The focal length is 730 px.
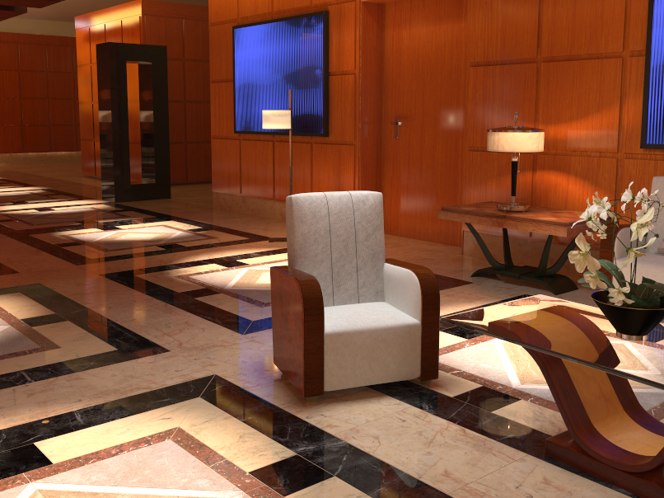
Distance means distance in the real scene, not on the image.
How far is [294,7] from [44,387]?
20.8 feet

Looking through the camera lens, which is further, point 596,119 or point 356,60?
point 356,60

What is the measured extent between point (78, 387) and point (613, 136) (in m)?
4.46

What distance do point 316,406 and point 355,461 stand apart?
0.59 m

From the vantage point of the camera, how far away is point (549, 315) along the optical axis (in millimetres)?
3306

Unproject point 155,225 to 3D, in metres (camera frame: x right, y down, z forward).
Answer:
(-2.23, -0.30, 9.21)

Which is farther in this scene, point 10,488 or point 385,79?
point 385,79

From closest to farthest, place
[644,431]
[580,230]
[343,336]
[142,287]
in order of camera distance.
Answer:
[644,431] < [343,336] < [580,230] < [142,287]

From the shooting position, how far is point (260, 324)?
16.1 feet

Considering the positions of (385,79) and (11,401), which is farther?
(385,79)

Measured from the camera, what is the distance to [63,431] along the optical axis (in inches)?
128

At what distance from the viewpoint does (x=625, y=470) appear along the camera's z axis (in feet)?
9.04

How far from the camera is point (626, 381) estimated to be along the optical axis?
322cm

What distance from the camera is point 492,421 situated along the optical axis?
337 cm

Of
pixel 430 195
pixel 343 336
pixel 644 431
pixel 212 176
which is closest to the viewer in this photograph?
pixel 644 431

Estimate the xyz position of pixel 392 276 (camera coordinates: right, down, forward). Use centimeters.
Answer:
(33, 15, 394)

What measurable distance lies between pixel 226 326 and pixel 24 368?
128 centimetres

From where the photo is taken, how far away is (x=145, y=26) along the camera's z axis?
13.5 meters

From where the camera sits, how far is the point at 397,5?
26.3ft

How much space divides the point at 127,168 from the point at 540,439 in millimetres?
9612

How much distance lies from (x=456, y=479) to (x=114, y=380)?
1.93 m

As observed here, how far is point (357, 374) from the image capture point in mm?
3606

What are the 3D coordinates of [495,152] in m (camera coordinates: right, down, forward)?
(1.53, -0.90, 6.80)
